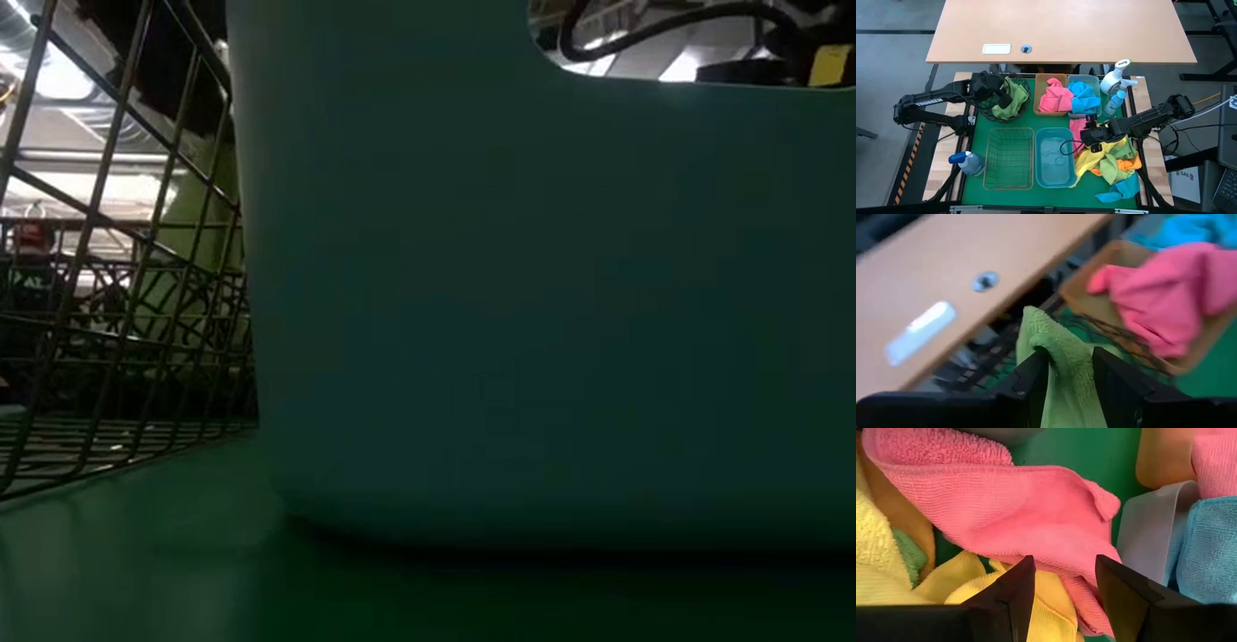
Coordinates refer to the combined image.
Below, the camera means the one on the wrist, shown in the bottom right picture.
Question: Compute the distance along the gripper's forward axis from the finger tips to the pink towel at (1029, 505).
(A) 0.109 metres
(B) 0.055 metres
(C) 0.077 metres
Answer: B

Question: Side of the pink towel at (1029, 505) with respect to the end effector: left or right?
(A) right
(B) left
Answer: B

